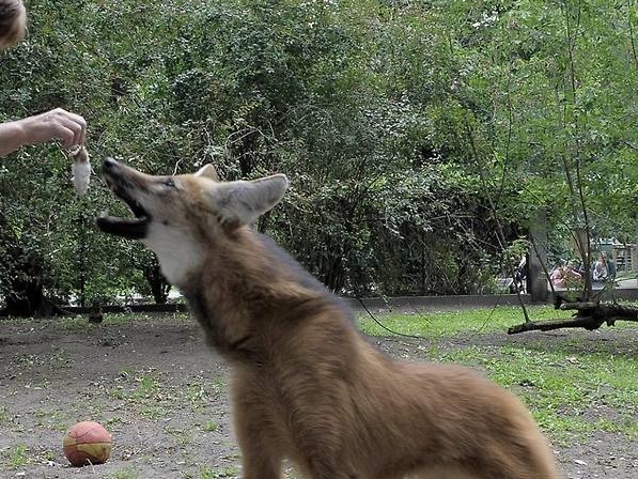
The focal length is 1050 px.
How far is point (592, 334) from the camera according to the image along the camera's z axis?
1281cm

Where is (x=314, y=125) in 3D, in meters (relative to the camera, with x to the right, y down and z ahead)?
(-0.06, -1.30, 12.21)

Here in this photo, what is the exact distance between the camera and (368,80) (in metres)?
13.1

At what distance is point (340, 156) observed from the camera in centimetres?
1237

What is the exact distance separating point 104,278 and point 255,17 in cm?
344

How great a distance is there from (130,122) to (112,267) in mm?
1809

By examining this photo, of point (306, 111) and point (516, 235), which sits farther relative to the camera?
point (516, 235)

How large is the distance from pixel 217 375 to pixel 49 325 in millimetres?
5532

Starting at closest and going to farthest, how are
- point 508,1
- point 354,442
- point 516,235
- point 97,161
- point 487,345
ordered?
point 354,442
point 97,161
point 487,345
point 508,1
point 516,235

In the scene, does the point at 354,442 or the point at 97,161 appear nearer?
the point at 354,442

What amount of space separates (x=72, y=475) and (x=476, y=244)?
11.5m

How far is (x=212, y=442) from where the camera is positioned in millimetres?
6259

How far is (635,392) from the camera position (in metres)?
7.91

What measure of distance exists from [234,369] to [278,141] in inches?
353

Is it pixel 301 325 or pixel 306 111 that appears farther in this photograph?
pixel 306 111

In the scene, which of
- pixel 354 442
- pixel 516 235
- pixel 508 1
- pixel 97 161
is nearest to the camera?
pixel 354 442

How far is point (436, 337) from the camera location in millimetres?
11937

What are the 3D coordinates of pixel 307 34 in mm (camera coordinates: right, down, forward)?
(-145, -2337, 12258)

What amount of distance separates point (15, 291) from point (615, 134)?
9.00 metres

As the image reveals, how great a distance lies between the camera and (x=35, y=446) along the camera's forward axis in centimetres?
619

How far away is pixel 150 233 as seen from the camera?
9.84ft

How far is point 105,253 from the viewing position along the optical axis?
34.7 feet

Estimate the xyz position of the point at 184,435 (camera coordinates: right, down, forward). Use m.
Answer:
(-0.84, 1.22, 6.44)
